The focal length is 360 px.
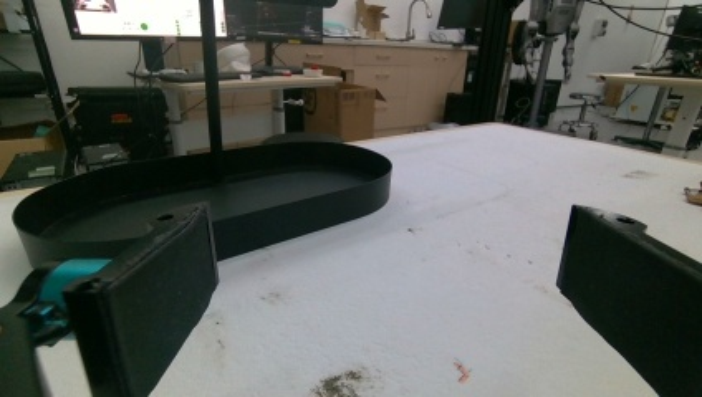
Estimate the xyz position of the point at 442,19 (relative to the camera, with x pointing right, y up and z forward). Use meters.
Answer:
(0.730, 1.435, 2.855)

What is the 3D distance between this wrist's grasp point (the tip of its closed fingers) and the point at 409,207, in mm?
224

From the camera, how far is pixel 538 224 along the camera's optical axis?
30.9 cm

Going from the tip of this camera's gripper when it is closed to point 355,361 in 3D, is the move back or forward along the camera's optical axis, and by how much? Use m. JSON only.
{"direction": "forward", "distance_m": 0.056}

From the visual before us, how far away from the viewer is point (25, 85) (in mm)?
2193

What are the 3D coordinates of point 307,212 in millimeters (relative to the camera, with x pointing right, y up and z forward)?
(-33, -11, 273)

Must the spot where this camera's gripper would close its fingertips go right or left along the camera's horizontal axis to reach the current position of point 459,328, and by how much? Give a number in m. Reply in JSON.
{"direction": "right", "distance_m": 0.048}

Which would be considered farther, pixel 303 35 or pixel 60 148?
pixel 60 148

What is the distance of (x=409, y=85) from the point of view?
3150mm

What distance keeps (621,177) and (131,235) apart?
525 millimetres

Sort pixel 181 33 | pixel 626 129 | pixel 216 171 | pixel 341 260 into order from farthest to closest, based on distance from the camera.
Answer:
pixel 626 129 > pixel 181 33 > pixel 216 171 > pixel 341 260

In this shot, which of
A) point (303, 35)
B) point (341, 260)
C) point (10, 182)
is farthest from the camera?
point (303, 35)

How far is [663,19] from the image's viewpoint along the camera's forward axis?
9.717 ft

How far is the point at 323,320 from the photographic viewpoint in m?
0.194

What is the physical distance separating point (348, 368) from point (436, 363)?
4.2cm

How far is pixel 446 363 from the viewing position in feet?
0.556

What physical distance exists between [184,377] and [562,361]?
17.6 centimetres

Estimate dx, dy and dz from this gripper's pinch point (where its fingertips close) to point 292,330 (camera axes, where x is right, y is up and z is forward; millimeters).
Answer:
(-40, -61, 73)

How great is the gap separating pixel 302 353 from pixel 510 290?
0.133 metres

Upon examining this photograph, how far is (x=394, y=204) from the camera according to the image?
0.341 meters

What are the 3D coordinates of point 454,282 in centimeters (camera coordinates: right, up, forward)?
(6.6, -5.3, 22.9)

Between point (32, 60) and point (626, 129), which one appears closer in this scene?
point (32, 60)

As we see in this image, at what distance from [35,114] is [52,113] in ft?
0.338

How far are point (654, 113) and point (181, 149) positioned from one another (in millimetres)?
4154

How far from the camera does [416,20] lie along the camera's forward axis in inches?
123.31

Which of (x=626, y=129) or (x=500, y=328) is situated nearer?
(x=500, y=328)

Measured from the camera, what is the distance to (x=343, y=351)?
0.175m
